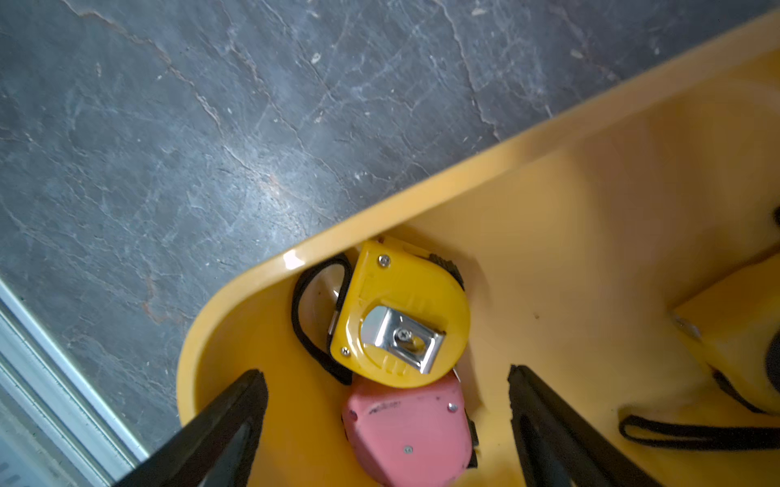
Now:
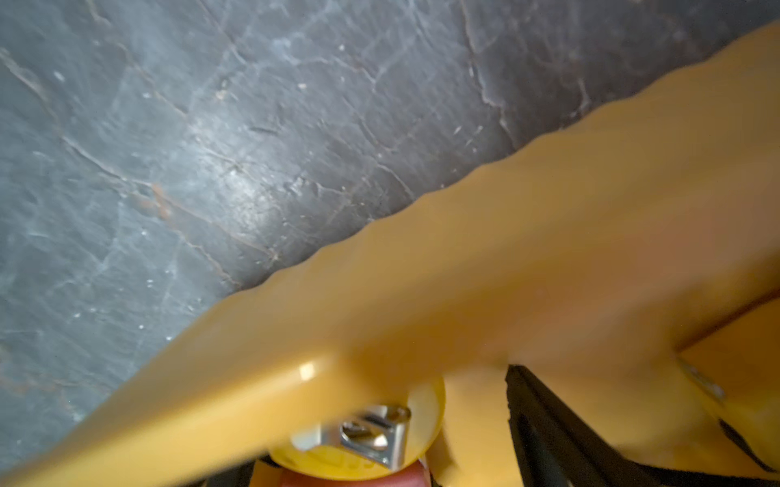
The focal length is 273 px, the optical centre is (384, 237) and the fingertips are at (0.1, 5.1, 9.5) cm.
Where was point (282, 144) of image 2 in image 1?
[352, 149]
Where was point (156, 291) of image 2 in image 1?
[260, 248]
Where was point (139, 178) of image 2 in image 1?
[263, 171]
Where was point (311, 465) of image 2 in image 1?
[361, 365]
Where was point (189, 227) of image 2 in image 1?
[288, 203]
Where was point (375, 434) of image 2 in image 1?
[416, 346]
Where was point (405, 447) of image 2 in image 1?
[435, 359]
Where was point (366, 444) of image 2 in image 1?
[409, 353]
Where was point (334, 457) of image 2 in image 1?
[381, 360]
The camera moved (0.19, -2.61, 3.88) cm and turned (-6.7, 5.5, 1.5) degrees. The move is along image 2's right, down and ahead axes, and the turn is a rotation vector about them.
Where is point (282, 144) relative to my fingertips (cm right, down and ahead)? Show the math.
Same point in image 1: (352, 149)
Lens distortion: small
Corrected for the turn = (352, 149) rotated by (6.7, -5.5, -1.5) degrees = (320, 112)
Parallax in x = 320 − 282 = 38 px
Pixels from centre = 320 − 384 = -64 px
Depth = (focal length × move right − pixels from centre × move ahead) / parallax = (273 × 0.19 − (-64) × 3.88) / 38 = (51.87 − (-248.32)) / 38 = 300.19 / 38 = 7.9 cm
Right of the camera ≈ -3.0 cm
Down from the camera ≈ -2.5 cm
From the fingertips = (right, down, depth) − fingertips = (-3.0, -2.5, 7.9) − (0.1, 5.1, 9.5) = (-3.1, -7.6, -1.6) cm
Would closing now pinch that exact spot? no
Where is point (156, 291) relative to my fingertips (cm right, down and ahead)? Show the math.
Same point in image 1: (260, 248)
Lens distortion: small
Corrected for the turn = (260, 248) rotated by (6.7, -5.5, -1.5) degrees = (227, 220)
Parallax in x = 227 − 156 = 71 px
Pixels from centre = 227 − 384 = -157 px
Depth = (focal length × move right − pixels from centre × move ahead) / parallax = (273 × 0.19 − (-157) × 3.88) / 71 = (51.87 − (-609.16)) / 71 = 661.03 / 71 = 9.3 cm
Right of the camera = (x − centre x) × depth / focal length = (156 − 384) × 9.3 / 273 = -7.8 cm
Down from the camera = (y − centre y) × depth / focal length = (291 − 237) × 9.3 / 273 = 1.8 cm
From the fingertips = (right, down, depth) − fingertips = (-7.8, 1.8, 9.3) − (0.1, 5.1, 9.5) = (-7.9, -3.3, -0.2) cm
Would closing now pinch that exact spot? no
